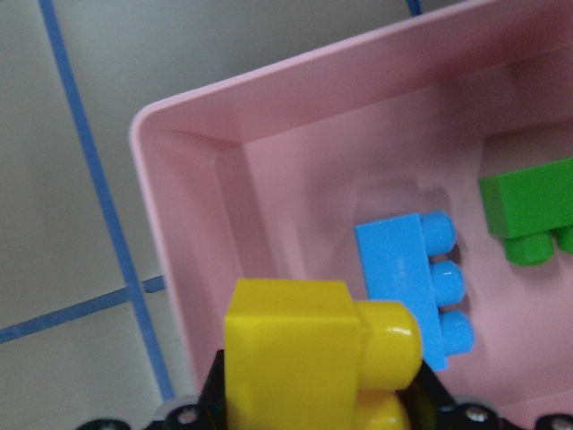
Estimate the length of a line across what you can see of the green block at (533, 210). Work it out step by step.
Physical span ≈ 5.6 cm
Endpoints: (525, 168), (544, 261)
Span in pixels = √((544 - 525)² + (261 - 168)²) = 95 px
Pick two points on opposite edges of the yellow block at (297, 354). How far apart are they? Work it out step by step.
Physical span ≈ 6.3 cm
Endpoints: (226, 354), (420, 354)
Span in pixels = 420 - 226 = 194 px
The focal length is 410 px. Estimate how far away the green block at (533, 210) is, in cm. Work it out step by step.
Depth = focal length · physical span / span in pixels = 410 · 5.6 / 95 = 24.2 cm
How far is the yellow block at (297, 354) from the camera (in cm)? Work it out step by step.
Depth = focal length · physical span / span in pixels = 410 · 6.3 / 194 = 13.3 cm
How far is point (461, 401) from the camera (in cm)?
11.5
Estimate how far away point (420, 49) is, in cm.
20.3
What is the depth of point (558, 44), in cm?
26.4
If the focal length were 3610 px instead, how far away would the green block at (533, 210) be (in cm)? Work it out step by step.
Depth = focal length · physical span / span in pixels = 3610 · 5.6 / 95 = 212.8 cm
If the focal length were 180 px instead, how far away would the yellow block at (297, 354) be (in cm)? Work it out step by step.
Depth = focal length · physical span / span in pixels = 180 · 6.3 / 194 = 5.8 cm
